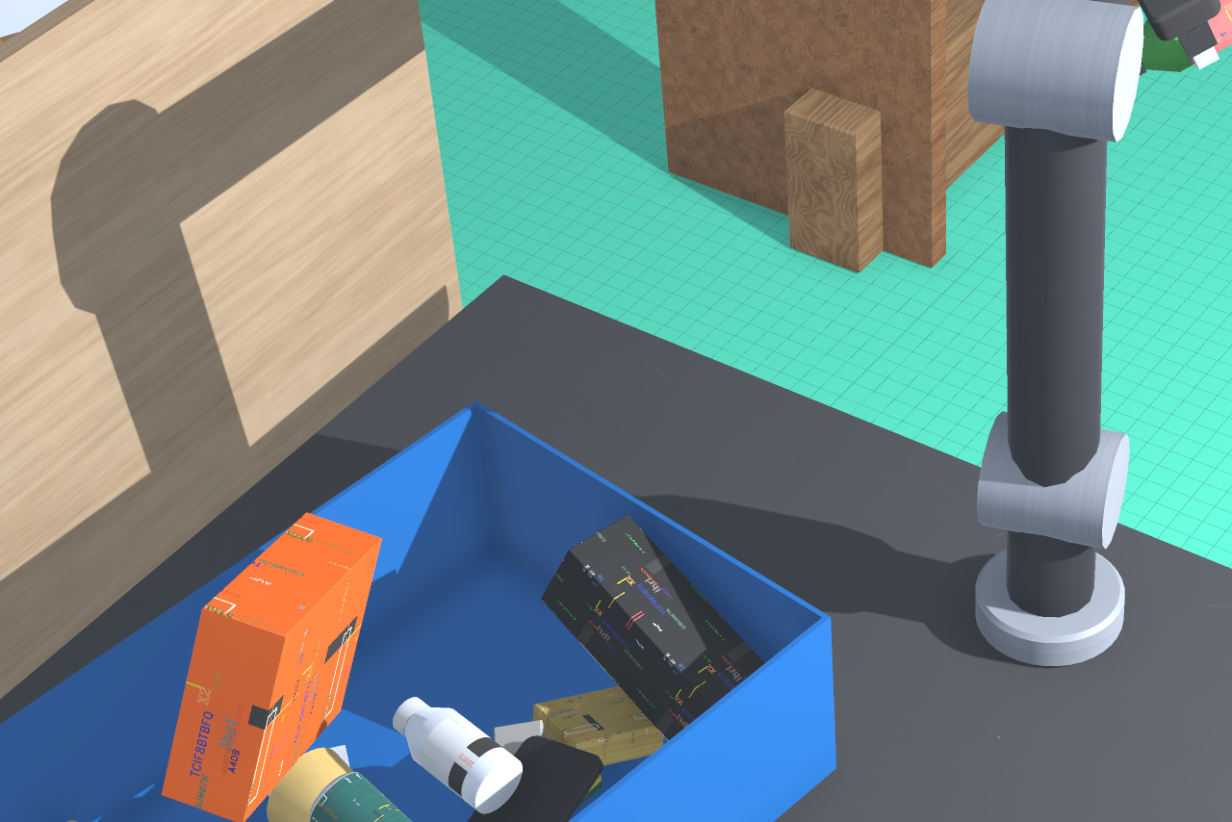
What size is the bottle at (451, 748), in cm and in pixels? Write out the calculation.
True size ≈ 11.2 cm
Endpoints: (399, 707), (511, 795)
Size in pixels = √((511 - 399)² + (795 - 707)²) = 142 px
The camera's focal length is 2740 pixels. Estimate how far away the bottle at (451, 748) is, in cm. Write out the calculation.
Depth = focal length · true size / size in pixels = 2740 · 11.2 / 142 = 216.1 cm
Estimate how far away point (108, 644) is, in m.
2.37
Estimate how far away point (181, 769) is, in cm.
200.4
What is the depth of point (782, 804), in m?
2.16
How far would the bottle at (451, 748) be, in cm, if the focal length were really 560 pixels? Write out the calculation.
Depth = focal length · true size / size in pixels = 560 · 11.2 / 142 = 44.2 cm
